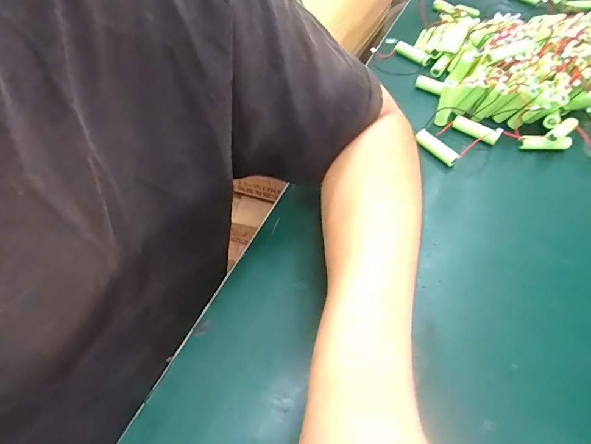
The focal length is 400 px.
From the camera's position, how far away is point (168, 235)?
11.55 inches

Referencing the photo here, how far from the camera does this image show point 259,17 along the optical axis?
8.63 inches

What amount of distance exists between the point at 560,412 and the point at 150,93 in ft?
1.151

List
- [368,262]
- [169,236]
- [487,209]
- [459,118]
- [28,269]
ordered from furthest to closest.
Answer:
[459,118], [487,209], [169,236], [368,262], [28,269]

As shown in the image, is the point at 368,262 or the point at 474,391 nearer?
the point at 368,262

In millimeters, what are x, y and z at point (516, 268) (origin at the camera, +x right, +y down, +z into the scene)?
(197, 41, 351)

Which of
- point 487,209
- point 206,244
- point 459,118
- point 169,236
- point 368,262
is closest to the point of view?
point 368,262

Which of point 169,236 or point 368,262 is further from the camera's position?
point 169,236

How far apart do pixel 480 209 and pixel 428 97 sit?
179mm

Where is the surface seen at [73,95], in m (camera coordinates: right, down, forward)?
(-0.103, -0.059, 0.184)

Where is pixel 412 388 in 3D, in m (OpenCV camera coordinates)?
(0.064, 0.091, 0.216)

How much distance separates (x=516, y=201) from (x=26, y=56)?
1.320 ft

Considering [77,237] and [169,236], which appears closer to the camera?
[77,237]

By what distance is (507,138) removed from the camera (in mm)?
434

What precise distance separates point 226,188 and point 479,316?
23.2cm

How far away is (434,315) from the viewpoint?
332 mm

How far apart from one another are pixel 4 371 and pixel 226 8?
0.750 ft

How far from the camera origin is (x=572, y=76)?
43.3 cm

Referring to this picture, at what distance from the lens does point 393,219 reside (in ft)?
0.929

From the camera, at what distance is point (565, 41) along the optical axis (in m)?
0.454

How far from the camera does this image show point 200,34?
0.202 meters

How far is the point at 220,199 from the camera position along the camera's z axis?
302 mm

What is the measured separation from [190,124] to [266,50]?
62 mm
